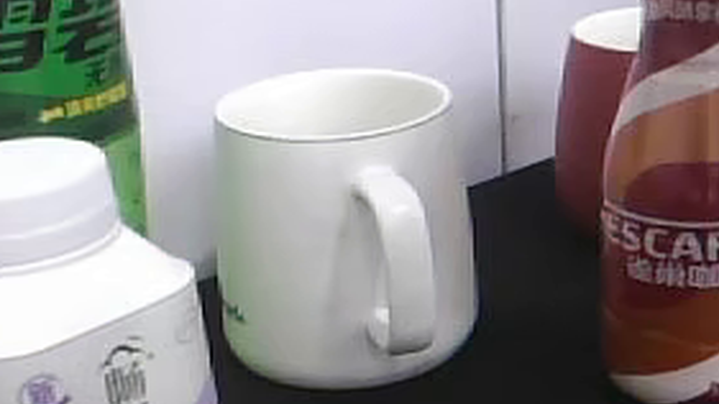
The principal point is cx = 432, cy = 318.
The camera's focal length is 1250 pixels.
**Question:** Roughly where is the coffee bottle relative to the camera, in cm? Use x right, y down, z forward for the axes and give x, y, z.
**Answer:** (7.3, -5.2, 34.9)

